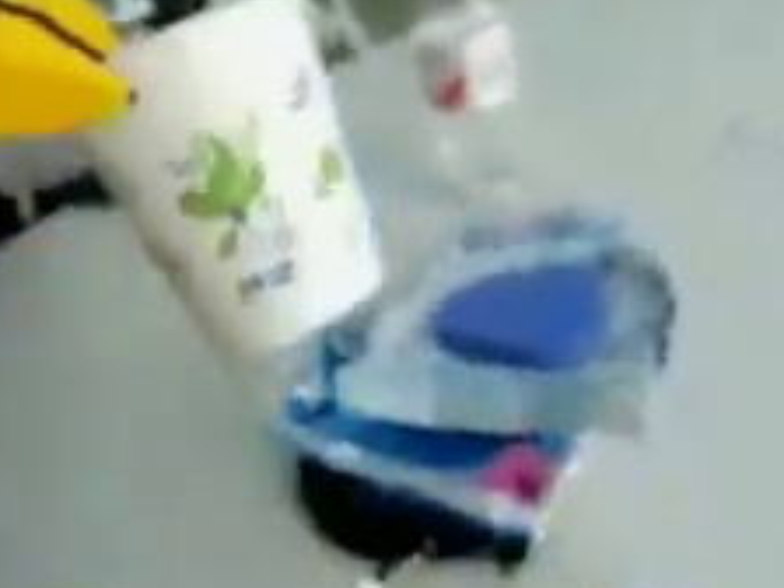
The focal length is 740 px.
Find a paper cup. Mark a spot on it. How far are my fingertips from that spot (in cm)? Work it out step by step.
Where the fingertips would meet: at (395, 585), depth ≈ 12.8 cm
Paper cup: at (222, 162), depth ≈ 16.9 cm
Ahead = object depth - fingertip depth = 16.9 - 12.8 = 4.1 cm
Right of the fingertips ≈ -3.7 cm
Down from the fingertips ≈ -8.3 cm
Total distance = sqrt(ahead^2 + right^2 + down^2) = sqrt(4.1^2 + (-3.7)^2 + (-8.3)^2) = 10.0 cm
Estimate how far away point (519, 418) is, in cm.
23.5
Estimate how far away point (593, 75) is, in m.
0.583
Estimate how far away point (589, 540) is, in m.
0.256
